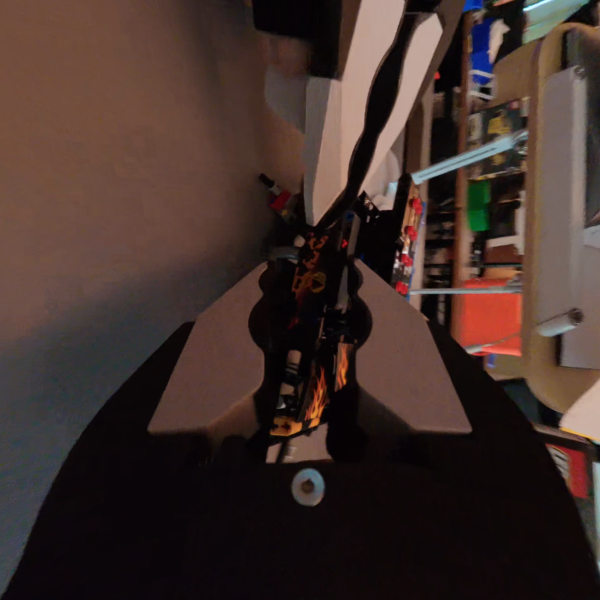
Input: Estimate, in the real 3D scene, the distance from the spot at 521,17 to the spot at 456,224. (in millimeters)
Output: 1493 millimetres
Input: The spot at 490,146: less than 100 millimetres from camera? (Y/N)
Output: N
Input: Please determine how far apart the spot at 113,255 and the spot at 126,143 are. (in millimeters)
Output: 47 millimetres
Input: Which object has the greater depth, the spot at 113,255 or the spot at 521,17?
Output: The spot at 521,17
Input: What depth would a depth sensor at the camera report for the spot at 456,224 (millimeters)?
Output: 1528 millimetres
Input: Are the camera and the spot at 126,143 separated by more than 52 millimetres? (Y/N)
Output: Y
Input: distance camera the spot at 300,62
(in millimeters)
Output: 114 millimetres
